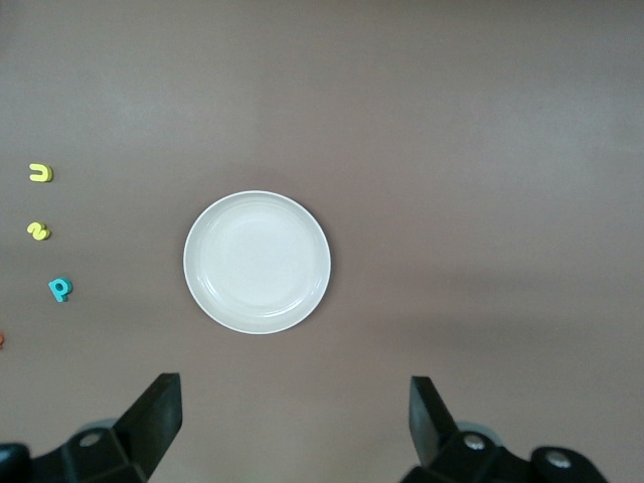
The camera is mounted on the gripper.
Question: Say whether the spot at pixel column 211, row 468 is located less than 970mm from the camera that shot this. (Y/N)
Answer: Y

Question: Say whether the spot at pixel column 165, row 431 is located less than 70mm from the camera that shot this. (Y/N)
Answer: N

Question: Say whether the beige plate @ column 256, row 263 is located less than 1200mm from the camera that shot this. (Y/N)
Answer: Y

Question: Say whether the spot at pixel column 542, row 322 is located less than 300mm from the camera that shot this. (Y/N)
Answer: N

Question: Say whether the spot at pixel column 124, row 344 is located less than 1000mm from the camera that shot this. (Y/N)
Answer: Y

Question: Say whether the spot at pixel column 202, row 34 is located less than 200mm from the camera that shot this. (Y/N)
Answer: N

